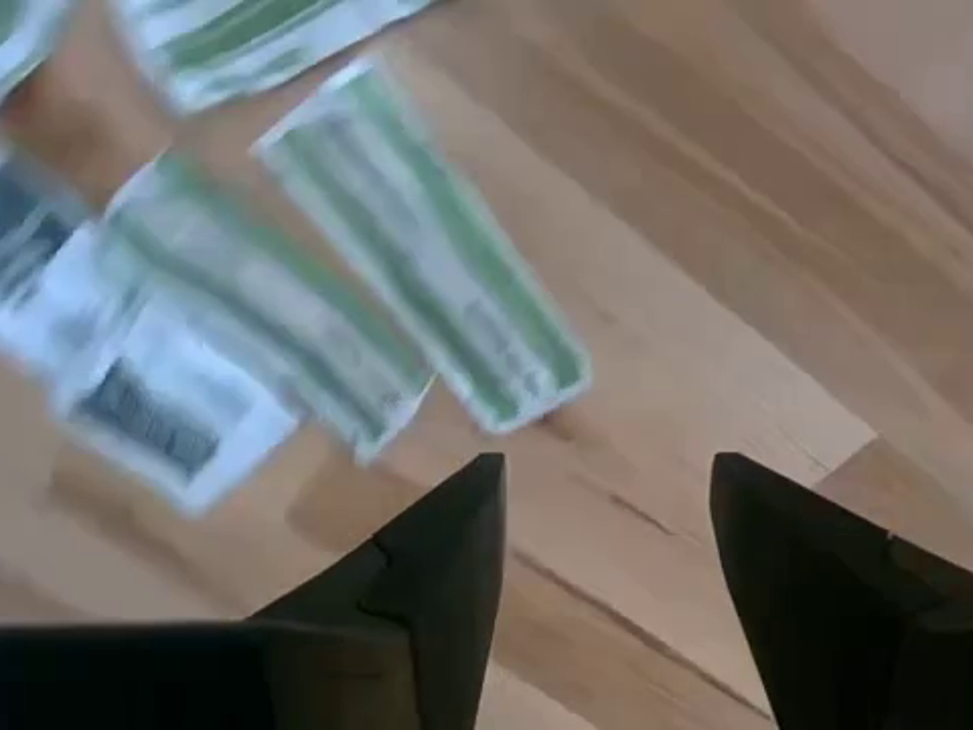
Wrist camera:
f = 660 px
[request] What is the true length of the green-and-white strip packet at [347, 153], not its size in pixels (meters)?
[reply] 0.090
